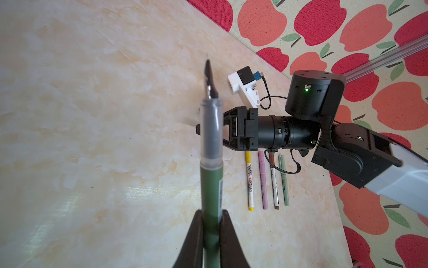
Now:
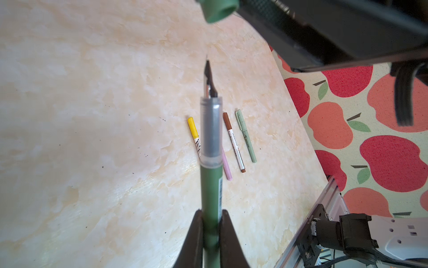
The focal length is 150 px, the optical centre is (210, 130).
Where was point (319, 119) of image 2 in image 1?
[352, 194]
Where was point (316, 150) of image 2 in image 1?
[344, 226]
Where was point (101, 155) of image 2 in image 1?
[193, 148]
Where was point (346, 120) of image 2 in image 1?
[383, 207]
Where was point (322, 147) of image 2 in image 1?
[351, 225]
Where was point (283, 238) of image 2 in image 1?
out of view
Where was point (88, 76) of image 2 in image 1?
[198, 95]
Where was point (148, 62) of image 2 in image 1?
[230, 97]
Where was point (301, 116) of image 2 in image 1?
[333, 184]
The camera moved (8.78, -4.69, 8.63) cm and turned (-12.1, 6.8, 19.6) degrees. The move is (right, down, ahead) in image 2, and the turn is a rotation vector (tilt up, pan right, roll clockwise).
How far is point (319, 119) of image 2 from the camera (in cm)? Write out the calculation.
Same point in image 1: (352, 194)
Lens distortion: small, but non-square pixels can throw off triangulation
Depth ≈ 64.7 cm
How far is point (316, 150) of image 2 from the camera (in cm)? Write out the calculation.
Same point in image 1: (344, 226)
Lens distortion: small, but non-square pixels can throw off triangulation
Depth ≈ 67.5 cm
